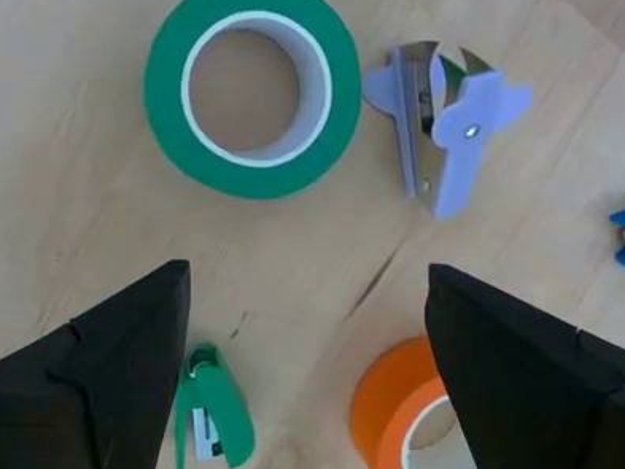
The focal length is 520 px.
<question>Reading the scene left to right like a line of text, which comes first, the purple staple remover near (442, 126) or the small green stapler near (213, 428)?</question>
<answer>the small green stapler</answer>
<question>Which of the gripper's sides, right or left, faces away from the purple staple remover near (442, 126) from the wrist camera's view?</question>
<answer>left</answer>
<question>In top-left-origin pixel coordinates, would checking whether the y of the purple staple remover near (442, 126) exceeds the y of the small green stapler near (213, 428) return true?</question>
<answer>no</answer>
